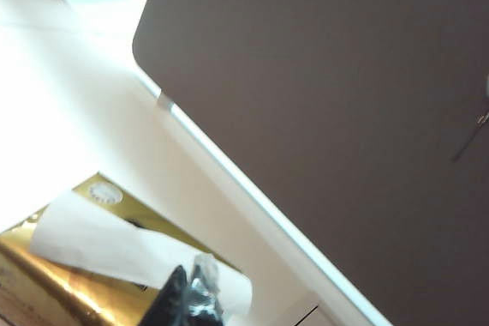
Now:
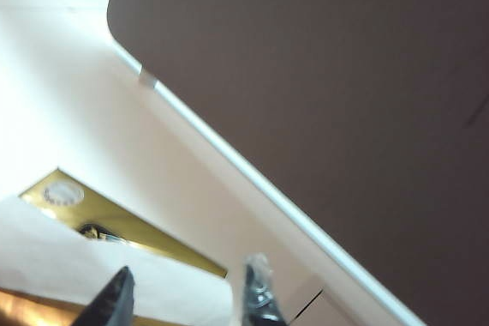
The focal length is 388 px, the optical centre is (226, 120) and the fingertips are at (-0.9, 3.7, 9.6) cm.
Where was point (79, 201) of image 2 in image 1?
[118, 200]
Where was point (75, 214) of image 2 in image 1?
[117, 210]
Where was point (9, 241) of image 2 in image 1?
[72, 225]
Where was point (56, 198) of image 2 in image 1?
[100, 196]
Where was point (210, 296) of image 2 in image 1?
[234, 285]
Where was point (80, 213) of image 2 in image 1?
[120, 210]
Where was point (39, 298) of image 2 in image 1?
[93, 275]
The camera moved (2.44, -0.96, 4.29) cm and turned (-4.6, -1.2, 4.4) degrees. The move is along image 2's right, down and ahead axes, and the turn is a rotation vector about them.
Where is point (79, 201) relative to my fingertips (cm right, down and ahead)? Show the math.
In image 1: (118, 200)
Lens distortion: small
Without the rotation = (118, 200) rotated by (4.6, 1.2, -4.4) degrees = (133, 175)
Disparity in x = 133 - 79 = 54 px
Pixels from centre = 133 - 226 = -93 px
Depth = (focal length × move right - pixels from centre × move ahead) / disparity = (388 × 2.44 - (-93) × 4.29) / 54 = (946.72 - (-398.97)) / 54 = 1345.69 / 54 = 24.9 cm
Right of the camera = (x - centre x) × depth / focal length = (79 - 226) × 24.9 / 388 = -9.4 cm
Down from the camera = (y - centre y) × depth / focal length = (201 - 120) × 24.9 / 388 = 5.2 cm
From the fingertips = (right, down, depth) - fingertips = (-9.4, 5.2, 24.9) - (-0.9, 3.7, 9.6) = (-8.5, 1.5, 15.3) cm
Between the fingers? no
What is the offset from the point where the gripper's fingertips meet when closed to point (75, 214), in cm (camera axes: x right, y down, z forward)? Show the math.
In image 1: (117, 210)
Lens distortion: small
Without the rotation = (117, 210) rotated by (4.6, 1.2, -4.4) degrees = (133, 185)
Disparity in x = 133 - 75 = 58 px
Pixels from centre = 133 - 226 = -93 px
Depth = (focal length × move right - pixels from centre × move ahead) / disparity = (388 × 2.44 - (-93) × 4.29) / 58 = (946.72 - (-398.97)) / 58 = 1345.69 / 58 = 23.2 cm
Right of the camera = (x - centre x) × depth / focal length = (75 - 226) × 23.2 / 388 = -9.0 cm
Down from the camera = (y - centre y) × depth / focal length = (214 - 120) × 23.2 / 388 = 5.6 cm
From the fingertips = (right, down, depth) - fingertips = (-9.0, 5.6, 23.2) - (-0.9, 3.7, 9.6) = (-8.1, 1.9, 13.6) cm
Between the fingers? no
